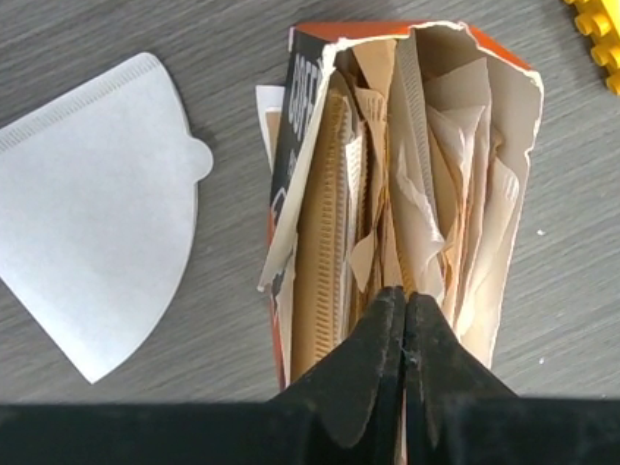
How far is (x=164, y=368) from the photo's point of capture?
0.329 metres

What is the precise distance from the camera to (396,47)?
135mm

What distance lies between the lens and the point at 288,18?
27.4 centimetres

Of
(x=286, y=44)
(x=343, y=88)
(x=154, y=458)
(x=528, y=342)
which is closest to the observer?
(x=154, y=458)

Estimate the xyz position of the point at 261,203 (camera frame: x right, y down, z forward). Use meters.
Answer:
(-0.021, -0.014, 0.301)

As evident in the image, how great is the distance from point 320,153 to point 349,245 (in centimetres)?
2.2

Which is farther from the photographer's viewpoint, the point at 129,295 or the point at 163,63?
the point at 129,295

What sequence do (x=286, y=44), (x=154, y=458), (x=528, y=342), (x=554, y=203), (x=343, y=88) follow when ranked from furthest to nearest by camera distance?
(x=528, y=342)
(x=554, y=203)
(x=286, y=44)
(x=343, y=88)
(x=154, y=458)

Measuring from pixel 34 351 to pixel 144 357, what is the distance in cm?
5.0

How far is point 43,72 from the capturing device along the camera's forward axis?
0.284 m

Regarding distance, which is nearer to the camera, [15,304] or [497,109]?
[497,109]

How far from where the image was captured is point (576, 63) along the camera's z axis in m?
0.277

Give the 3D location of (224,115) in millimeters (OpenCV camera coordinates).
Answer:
(-36, -52, 288)

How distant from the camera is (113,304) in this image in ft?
1.027

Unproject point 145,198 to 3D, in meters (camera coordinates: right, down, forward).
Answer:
(-0.071, -0.015, 0.298)

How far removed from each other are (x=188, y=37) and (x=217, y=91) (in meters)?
0.025

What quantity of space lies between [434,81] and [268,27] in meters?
0.146

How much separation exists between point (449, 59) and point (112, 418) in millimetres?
130

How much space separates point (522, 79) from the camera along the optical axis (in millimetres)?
140

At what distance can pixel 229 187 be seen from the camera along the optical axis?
0.298 metres

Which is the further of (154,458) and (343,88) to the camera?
(343,88)

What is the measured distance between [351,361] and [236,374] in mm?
241

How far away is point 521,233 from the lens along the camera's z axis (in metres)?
0.303
